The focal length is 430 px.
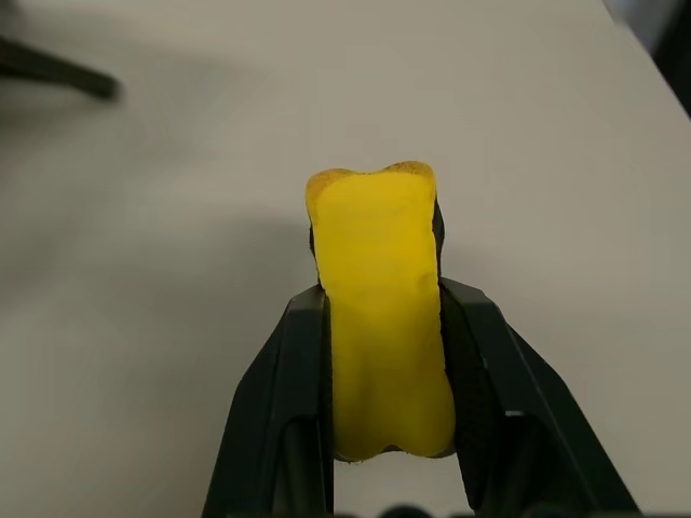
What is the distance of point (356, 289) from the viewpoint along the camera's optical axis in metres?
0.087

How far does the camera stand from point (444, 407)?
0.257 feet

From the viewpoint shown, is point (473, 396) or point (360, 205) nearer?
point (473, 396)

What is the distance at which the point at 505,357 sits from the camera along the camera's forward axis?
0.219ft

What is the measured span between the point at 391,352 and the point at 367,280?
0.015 metres

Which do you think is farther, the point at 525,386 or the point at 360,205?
the point at 360,205

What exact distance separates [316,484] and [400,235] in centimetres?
5.0

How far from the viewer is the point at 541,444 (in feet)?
0.200

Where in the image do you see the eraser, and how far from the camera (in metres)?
[380, 281], 0.087 metres

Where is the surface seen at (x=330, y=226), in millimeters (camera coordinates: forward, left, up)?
(95, 2, 7)

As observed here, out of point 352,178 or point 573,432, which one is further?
point 352,178

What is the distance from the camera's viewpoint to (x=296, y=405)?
2.45 inches

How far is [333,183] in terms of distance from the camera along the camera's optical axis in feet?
0.326

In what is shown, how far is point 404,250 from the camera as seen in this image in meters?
0.090

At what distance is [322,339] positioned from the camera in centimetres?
7.2

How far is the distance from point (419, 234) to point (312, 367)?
0.134ft

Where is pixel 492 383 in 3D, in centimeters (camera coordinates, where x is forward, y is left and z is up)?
(6.4, -2.3, -1.9)
